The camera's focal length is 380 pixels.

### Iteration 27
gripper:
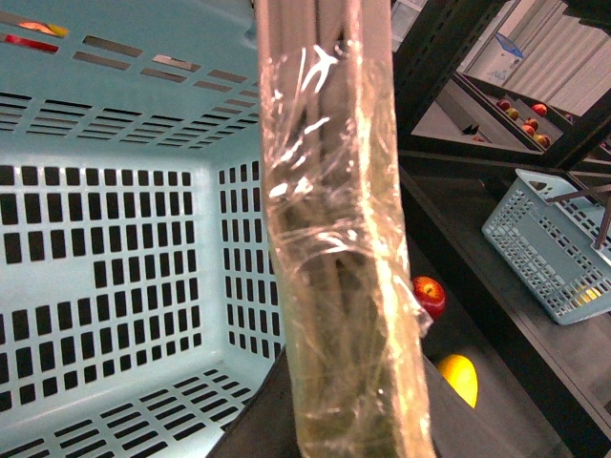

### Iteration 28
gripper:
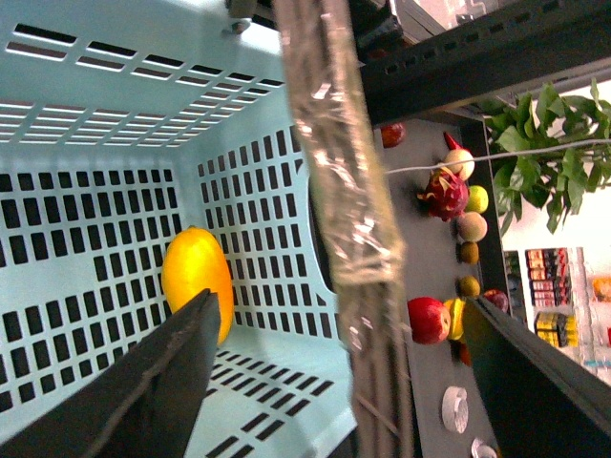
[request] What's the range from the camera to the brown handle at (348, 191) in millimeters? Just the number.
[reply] 82
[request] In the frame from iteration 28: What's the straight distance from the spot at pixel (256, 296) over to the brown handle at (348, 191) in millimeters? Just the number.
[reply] 309
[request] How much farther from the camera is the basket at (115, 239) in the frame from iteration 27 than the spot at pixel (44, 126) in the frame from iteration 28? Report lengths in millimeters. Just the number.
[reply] 58
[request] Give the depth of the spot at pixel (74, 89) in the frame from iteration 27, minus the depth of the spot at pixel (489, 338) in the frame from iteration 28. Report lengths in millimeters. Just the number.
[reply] 101
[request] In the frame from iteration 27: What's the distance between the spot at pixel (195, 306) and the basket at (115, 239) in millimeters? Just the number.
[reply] 92
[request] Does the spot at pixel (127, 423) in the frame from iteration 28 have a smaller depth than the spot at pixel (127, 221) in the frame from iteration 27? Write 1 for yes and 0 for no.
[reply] 1
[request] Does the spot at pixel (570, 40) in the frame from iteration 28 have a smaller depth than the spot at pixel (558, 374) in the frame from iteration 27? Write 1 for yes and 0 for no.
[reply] 1
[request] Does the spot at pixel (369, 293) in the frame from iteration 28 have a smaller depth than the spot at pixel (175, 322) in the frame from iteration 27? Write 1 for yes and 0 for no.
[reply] 1
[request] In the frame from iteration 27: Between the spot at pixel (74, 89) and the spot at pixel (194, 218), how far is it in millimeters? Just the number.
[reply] 173
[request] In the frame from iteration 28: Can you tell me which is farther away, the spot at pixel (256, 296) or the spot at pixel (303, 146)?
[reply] spot at pixel (256, 296)
